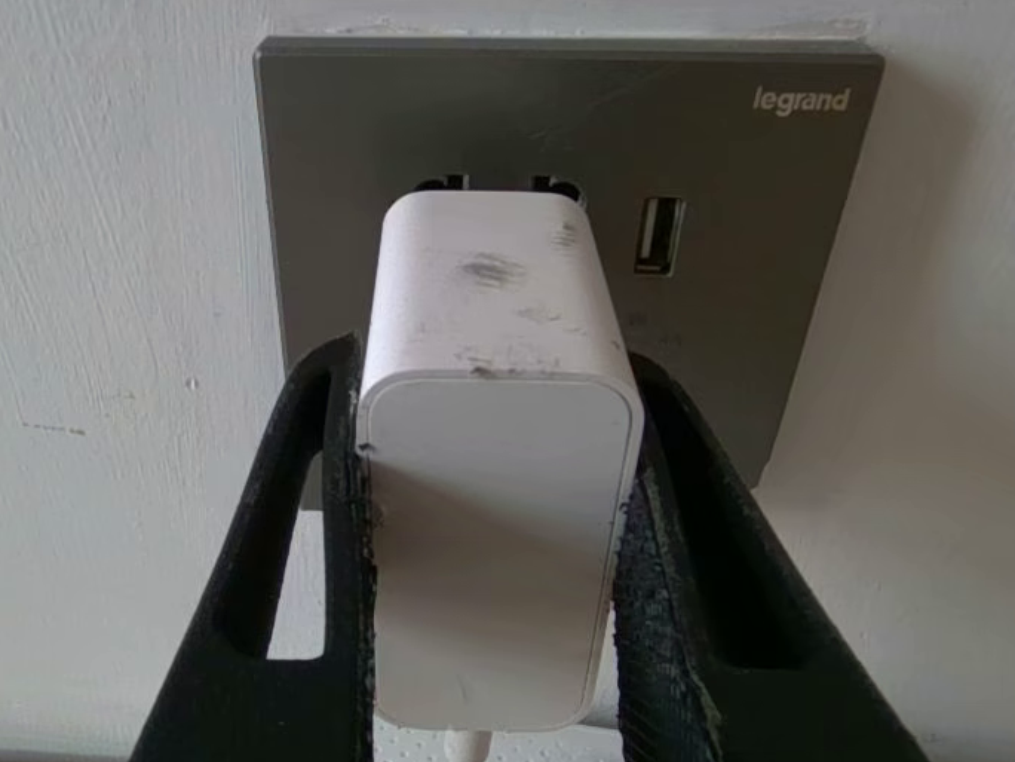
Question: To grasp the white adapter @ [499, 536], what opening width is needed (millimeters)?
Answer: It measures about 30 millimeters.

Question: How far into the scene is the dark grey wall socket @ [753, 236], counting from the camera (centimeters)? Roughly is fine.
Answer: 14 centimeters or so.

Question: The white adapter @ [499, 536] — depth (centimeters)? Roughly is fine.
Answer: 11 centimeters.

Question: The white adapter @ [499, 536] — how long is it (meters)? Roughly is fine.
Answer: Roughly 0.07 meters.

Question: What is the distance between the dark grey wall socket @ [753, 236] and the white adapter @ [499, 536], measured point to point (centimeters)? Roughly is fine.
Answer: Close to 6 centimeters.

